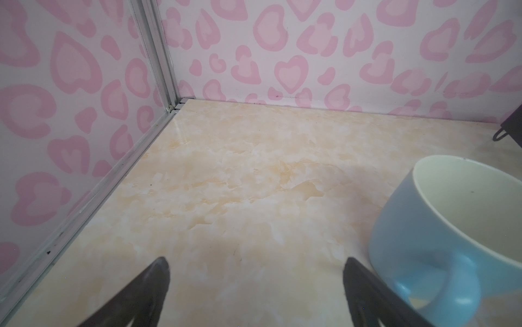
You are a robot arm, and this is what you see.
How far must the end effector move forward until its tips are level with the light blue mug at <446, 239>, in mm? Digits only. 16
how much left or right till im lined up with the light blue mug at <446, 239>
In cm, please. 12 right
